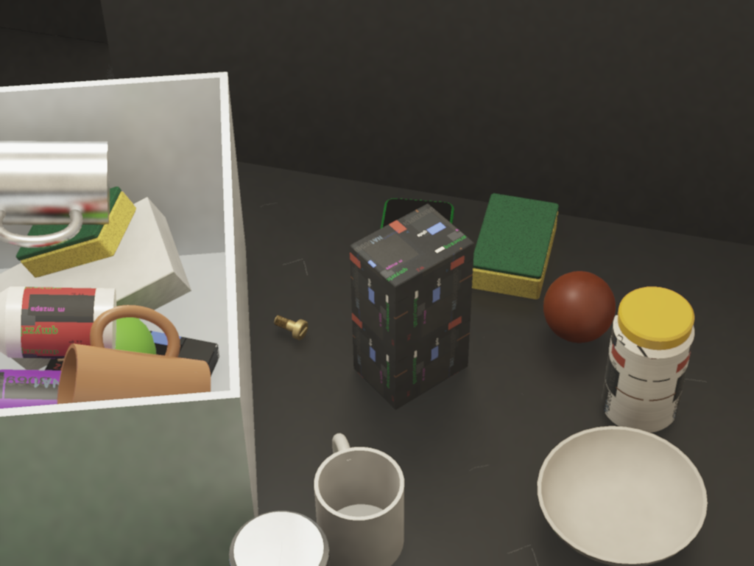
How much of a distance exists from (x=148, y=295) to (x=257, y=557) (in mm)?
327

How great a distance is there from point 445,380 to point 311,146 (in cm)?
59.2

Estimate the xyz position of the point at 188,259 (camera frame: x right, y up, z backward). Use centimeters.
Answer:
(-18.8, 2.4, -143.6)

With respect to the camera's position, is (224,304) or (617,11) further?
(617,11)

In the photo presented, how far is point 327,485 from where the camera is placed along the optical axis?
118.2 centimetres

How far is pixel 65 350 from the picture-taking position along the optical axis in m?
1.18

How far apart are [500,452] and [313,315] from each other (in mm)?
238

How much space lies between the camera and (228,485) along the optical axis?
1100 millimetres

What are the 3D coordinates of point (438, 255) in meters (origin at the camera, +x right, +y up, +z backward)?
(0.052, 0.023, -1.212)

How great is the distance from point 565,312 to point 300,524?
0.36 metres

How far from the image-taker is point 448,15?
1.64 m

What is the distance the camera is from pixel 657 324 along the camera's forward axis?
120.1 centimetres

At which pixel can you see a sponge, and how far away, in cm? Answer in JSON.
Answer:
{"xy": [514, 245], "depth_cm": 139.9}

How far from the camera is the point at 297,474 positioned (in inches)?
49.30

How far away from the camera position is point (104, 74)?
278.2 cm

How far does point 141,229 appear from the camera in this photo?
1.32m

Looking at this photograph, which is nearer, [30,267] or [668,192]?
[30,267]

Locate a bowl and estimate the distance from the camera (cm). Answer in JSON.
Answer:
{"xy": [621, 496], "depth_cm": 122.7}
